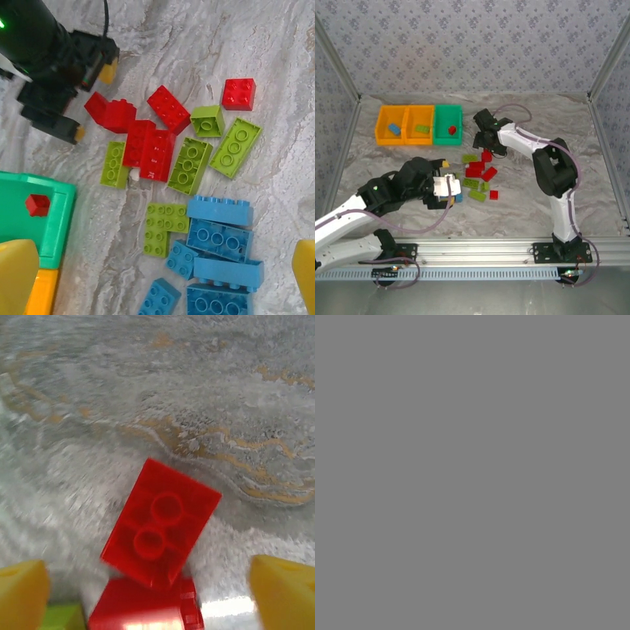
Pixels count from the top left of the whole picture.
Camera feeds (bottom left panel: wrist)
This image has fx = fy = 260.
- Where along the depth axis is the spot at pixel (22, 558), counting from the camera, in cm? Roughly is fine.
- about 14 cm
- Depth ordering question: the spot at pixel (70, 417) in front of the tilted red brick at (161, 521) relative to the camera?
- no
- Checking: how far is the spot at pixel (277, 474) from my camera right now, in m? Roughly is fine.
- about 0.12 m
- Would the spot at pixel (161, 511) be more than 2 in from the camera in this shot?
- yes
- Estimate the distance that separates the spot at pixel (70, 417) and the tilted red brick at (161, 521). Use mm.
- about 68 mm
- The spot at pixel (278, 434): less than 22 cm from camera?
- yes
